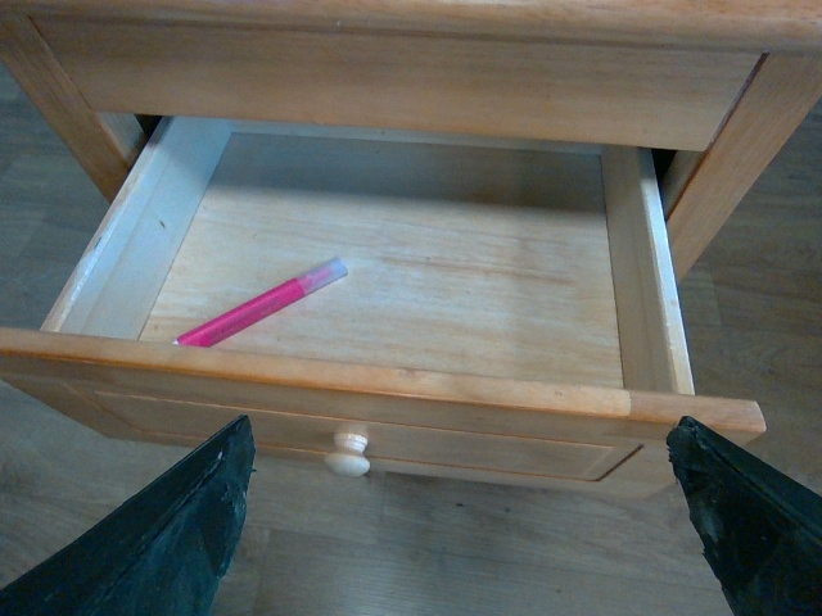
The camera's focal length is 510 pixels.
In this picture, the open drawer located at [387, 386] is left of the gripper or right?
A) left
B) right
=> A)
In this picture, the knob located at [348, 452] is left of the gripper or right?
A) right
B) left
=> B)
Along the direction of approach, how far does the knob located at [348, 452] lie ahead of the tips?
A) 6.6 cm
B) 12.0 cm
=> B)
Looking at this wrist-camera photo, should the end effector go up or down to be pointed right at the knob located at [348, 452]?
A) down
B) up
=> A)
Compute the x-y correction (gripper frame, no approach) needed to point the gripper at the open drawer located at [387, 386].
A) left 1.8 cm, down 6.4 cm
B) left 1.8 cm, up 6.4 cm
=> A)
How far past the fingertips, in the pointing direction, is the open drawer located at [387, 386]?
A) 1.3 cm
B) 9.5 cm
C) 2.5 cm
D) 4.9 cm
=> B)
